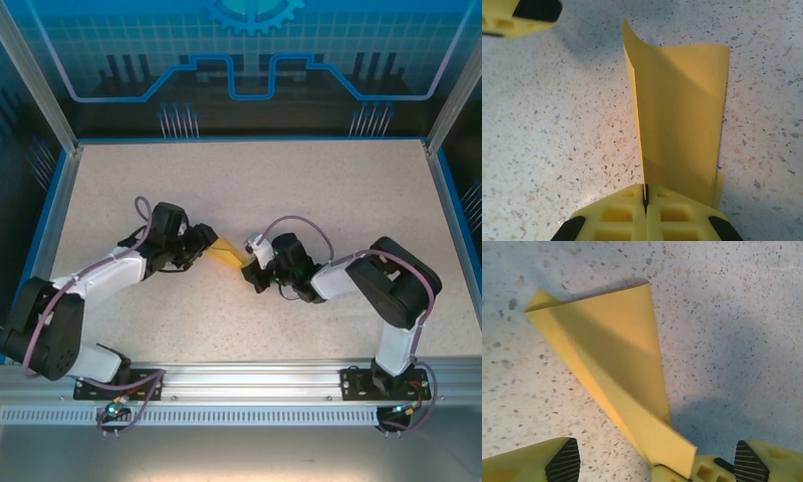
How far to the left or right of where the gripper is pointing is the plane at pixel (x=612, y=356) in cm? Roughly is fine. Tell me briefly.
3 centimetres left or so.

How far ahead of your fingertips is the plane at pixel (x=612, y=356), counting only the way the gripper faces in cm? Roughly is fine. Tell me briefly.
Looks like 8 centimetres.

